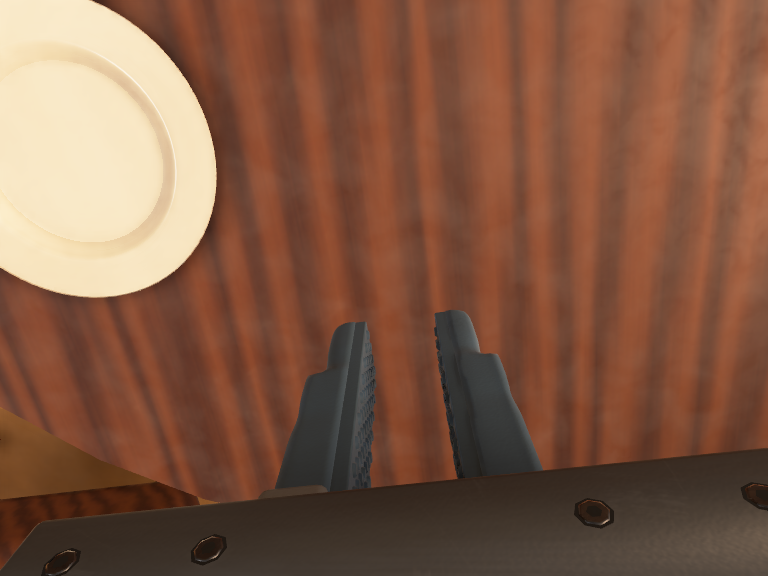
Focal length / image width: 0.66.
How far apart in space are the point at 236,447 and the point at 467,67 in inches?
18.04

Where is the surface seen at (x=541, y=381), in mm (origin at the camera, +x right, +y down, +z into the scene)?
(167, 99, 542)

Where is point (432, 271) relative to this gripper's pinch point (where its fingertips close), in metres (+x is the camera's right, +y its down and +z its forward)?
(0.041, -0.034, 0.336)

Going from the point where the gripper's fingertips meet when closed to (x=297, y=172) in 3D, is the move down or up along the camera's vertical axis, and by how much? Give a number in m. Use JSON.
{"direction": "up", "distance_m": 0.123}

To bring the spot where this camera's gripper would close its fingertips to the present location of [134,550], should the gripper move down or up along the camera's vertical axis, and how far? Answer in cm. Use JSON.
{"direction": "down", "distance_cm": 1.8}

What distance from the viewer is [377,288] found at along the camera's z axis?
0.505 m

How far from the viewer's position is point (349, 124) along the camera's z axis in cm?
44.9

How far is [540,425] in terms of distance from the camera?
22.14 inches

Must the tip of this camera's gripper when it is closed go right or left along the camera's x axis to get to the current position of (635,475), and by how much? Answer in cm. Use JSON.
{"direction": "right", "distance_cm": 2.8}

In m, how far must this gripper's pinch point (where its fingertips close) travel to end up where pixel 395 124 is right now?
0.328

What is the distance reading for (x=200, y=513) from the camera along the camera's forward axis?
0.075 metres

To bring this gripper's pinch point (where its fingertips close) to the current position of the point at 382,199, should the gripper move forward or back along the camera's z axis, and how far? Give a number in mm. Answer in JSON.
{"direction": "forward", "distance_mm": 310}

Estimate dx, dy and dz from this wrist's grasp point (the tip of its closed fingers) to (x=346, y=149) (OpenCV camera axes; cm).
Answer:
(-4.0, -14.1, 29.4)

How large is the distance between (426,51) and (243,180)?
196 mm

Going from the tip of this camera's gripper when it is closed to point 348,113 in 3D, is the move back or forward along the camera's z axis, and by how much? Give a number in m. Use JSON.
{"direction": "forward", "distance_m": 0.283}

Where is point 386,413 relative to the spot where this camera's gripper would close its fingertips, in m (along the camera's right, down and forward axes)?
(-0.004, 0.119, 0.396)

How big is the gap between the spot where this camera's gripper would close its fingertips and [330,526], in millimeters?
96

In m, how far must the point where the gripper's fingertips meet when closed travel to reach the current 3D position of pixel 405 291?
0.344

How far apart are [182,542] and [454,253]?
0.437 m

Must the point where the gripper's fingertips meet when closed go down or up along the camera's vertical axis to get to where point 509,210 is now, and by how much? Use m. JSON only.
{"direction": "up", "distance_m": 0.090}
